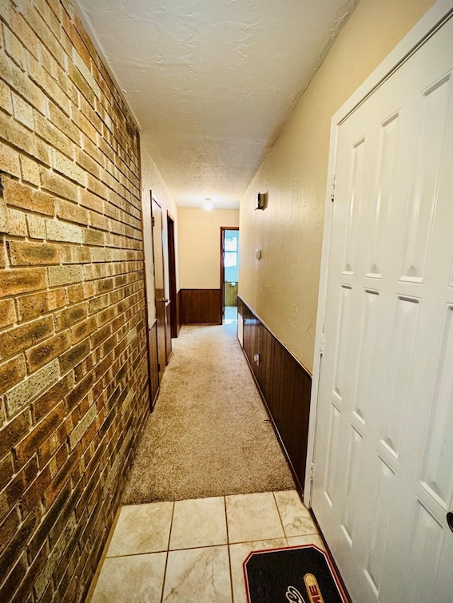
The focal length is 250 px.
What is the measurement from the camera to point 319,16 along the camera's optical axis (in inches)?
41.1

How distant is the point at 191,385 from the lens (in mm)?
2977

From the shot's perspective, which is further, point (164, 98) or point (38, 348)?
point (164, 98)

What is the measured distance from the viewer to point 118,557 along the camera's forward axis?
1.23 metres

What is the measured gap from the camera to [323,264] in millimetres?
1233

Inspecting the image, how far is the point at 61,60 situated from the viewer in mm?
982

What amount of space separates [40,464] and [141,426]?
136 cm

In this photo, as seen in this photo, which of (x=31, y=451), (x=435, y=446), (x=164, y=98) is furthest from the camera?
(x=164, y=98)

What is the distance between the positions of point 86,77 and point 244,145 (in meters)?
1.45

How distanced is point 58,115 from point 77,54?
0.37 metres

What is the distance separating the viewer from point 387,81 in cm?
82

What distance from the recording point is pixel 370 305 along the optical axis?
0.90 meters

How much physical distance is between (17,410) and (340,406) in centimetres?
116

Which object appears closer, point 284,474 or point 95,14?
point 95,14

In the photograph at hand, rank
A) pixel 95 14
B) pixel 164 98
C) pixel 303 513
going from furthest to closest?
pixel 164 98
pixel 303 513
pixel 95 14

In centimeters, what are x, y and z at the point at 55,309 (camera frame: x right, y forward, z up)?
(-59, 91, -3)

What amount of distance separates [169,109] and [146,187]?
0.78 m

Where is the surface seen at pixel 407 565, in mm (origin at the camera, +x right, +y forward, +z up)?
(554, 701, -805)

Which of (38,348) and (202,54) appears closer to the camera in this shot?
(38,348)

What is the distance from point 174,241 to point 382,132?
13.1ft

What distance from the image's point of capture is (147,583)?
3.66ft

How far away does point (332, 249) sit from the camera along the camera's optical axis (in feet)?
3.82

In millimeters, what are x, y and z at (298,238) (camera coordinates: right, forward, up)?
(476, 1626, 401)
